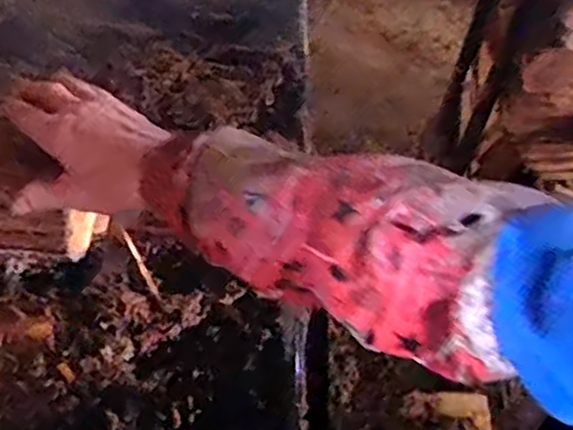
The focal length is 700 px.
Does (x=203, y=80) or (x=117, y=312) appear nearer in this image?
(x=117, y=312)

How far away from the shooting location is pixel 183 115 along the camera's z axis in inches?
32.45

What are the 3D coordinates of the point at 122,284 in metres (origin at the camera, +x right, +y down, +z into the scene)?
(-0.153, 0.065, 0.647)

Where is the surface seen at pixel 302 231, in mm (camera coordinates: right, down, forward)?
(9, 10, 425)

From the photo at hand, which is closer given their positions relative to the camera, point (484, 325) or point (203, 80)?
point (484, 325)

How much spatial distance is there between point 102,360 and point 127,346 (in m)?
0.024

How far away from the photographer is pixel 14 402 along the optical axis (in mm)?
572

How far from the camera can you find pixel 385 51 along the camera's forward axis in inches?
99.61

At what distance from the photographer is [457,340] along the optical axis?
41.1 centimetres

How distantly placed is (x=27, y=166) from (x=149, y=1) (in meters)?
0.492

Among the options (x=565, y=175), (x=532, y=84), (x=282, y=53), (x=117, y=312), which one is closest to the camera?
(x=117, y=312)

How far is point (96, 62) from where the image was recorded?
88.3 centimetres

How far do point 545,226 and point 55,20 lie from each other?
77.5cm

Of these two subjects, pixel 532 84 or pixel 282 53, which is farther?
pixel 532 84

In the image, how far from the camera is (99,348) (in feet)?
1.989

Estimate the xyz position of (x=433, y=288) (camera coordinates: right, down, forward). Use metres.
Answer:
(0.078, 0.039, 0.381)

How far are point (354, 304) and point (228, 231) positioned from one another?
0.308ft

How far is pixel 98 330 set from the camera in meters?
0.614

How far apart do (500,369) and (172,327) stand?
0.323 m

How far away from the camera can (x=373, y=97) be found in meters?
2.606

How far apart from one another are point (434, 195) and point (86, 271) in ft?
1.203

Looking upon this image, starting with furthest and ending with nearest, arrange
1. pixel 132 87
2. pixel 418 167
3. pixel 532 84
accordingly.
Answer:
pixel 532 84 > pixel 132 87 > pixel 418 167

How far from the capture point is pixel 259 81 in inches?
34.30
